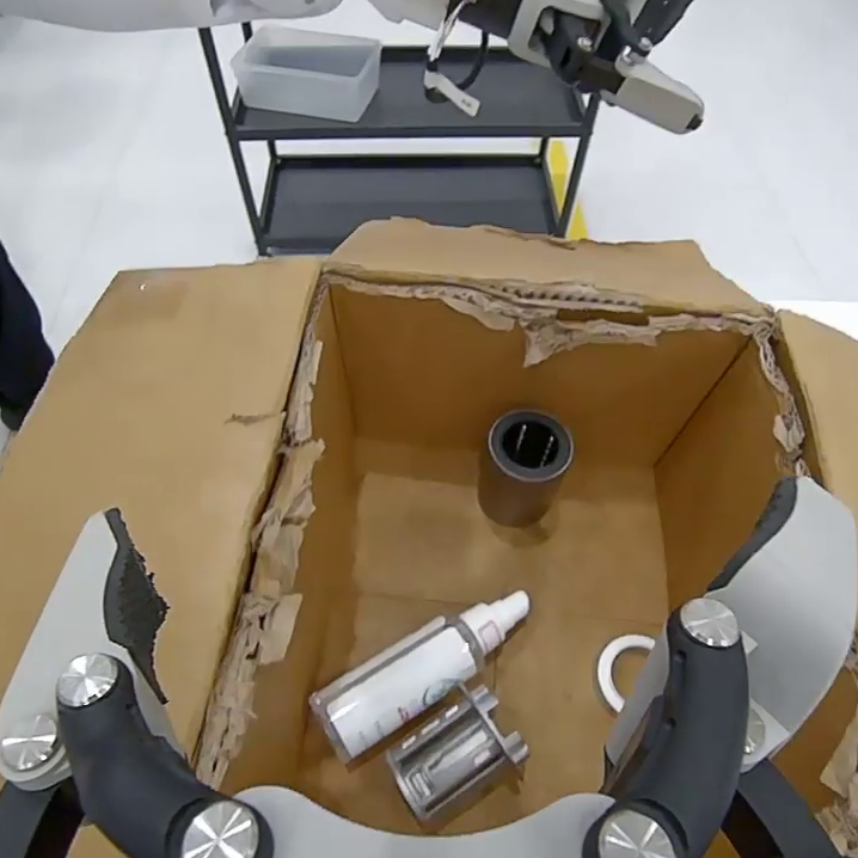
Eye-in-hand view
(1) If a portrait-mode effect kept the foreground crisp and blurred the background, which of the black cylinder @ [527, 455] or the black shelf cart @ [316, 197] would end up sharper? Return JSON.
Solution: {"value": "the black cylinder"}
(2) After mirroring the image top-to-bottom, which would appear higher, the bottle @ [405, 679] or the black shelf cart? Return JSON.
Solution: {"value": "the bottle"}
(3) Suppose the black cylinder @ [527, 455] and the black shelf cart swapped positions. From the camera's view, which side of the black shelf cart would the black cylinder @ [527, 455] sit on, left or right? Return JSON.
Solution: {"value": "left"}
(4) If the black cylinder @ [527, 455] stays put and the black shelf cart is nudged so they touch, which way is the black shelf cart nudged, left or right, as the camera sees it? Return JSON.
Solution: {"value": "right"}
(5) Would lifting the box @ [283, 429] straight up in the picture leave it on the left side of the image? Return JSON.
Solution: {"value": "yes"}
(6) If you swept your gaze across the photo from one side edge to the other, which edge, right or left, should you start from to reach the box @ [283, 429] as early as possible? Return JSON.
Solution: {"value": "left"}
